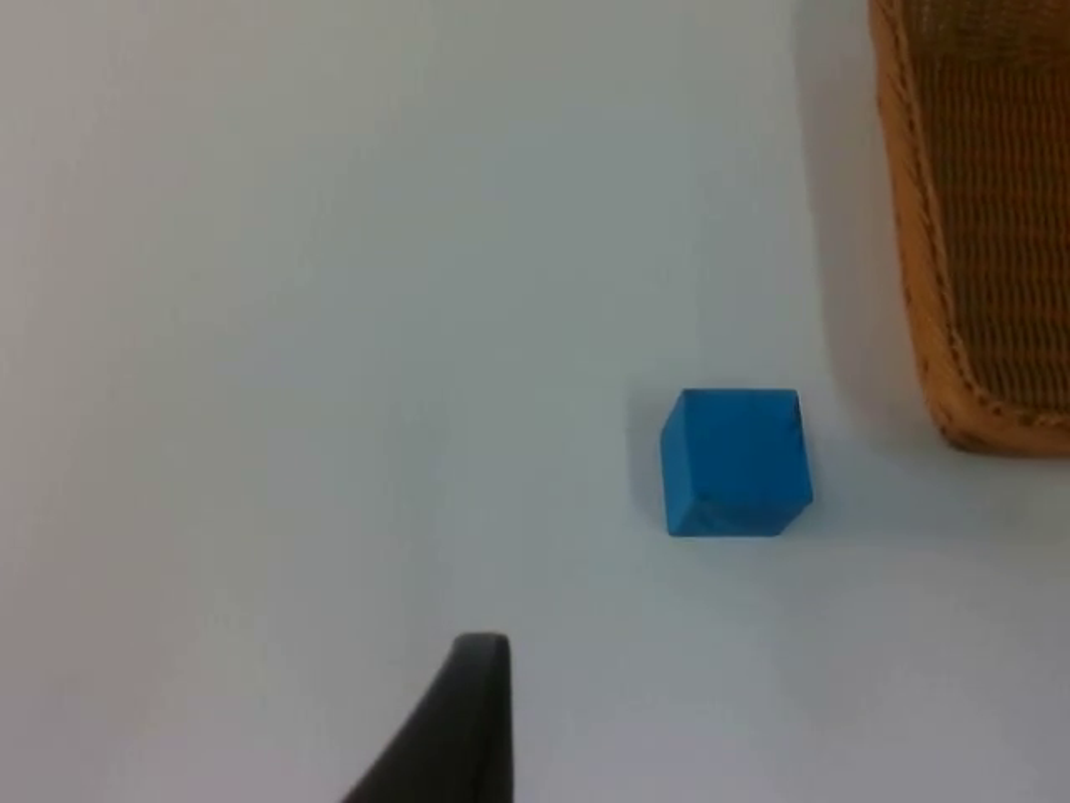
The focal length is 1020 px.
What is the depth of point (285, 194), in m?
0.504
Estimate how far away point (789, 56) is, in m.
0.574
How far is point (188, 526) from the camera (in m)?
0.428
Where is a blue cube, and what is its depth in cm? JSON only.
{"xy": [736, 462], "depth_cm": 41.0}
